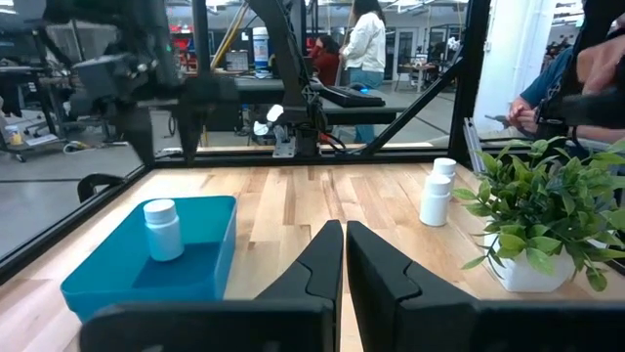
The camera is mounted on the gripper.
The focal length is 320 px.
In this image, which is closer: pixel x=447, y=75 or pixel x=377, y=331?

pixel x=377, y=331

Quick one: depth of pixel x=491, y=109? (Unit: mm)

3318 millimetres

Estimate the distance from the camera to pixel x=191, y=280. (Unit: mm)

383 millimetres

distance from camera to pixel x=47, y=177? (Unit: mm)

2675 millimetres

In this picture, how far from the camera is pixel x=283, y=127? (Unit: mm)

764 millimetres

